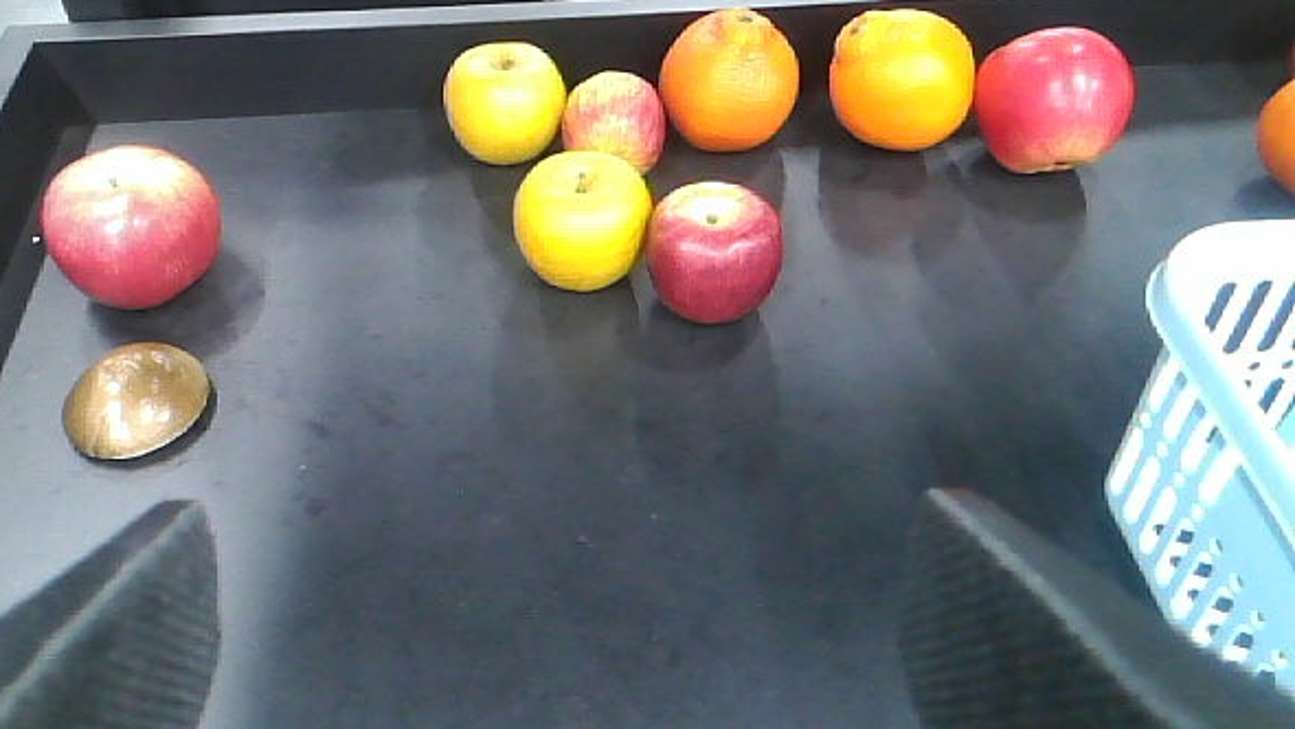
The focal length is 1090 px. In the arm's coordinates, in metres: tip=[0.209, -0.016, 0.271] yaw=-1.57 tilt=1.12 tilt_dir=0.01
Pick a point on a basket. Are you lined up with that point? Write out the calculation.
Basket: at (1199, 486)
Where the gripper would land if lowered vertically: below the picture
Offset right in the picture ≈ 0.259 m
Offset up in the picture ≈ 0.182 m
Picture right, in the arm's axes = (cos(yaw), sin(yaw)) = (cos(-1.57), sin(-1.57)) = (0.001, -1.000)
Picture up, in the arm's axes = (-sin(yaw), cos(yaw)) = (1.000, 0.001)
Move = offset right × picture right + offset up × picture up = 0.259 × (0.001, -1.000) + 0.182 × (1.000, 0.001) = (0.182, -0.259) m
Goal = tip + move = (0.209, -0.016) + (0.182, -0.259) = (0.391, -0.275) m
Distance to move = √(0.182² + (-0.259)²) = 0.317 m
Lined up (within 0.02 m)? 0.317 ≥ 0.02, so no
